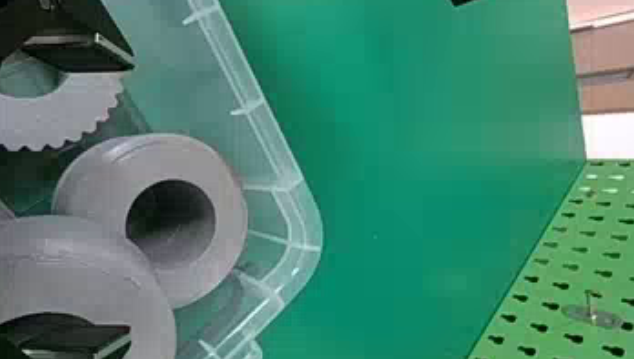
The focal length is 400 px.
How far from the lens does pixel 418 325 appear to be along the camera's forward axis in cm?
54.2

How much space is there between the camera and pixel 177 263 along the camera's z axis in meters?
0.220

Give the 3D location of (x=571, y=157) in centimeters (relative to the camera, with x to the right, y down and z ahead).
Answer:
(56.9, -4.9, 88.1)

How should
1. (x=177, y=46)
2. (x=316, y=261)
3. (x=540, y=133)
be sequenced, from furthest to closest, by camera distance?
(x=540, y=133), (x=316, y=261), (x=177, y=46)

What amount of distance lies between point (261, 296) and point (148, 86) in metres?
0.154

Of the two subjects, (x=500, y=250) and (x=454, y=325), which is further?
(x=500, y=250)

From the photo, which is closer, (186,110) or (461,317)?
(186,110)

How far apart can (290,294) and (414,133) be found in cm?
35.8

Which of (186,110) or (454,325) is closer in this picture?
(186,110)

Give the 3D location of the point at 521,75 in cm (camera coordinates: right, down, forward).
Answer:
(36.8, -18.6, 71.3)

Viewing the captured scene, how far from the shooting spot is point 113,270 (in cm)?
15.1

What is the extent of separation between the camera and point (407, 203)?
20.42 inches

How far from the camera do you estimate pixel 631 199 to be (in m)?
0.794

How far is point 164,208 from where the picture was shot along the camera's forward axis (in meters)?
0.261

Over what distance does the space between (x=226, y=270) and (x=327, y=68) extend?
0.890ft

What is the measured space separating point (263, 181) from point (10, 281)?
4.99 inches

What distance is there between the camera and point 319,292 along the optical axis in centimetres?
42.9

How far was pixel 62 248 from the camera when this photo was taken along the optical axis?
0.463 feet

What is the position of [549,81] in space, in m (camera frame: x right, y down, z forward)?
(0.459, -0.194, 0.785)

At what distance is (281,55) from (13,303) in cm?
32.0

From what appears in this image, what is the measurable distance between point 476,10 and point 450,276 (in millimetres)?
407

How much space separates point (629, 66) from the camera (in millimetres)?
1640

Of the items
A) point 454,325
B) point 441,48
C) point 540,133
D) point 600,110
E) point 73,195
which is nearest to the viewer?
point 73,195
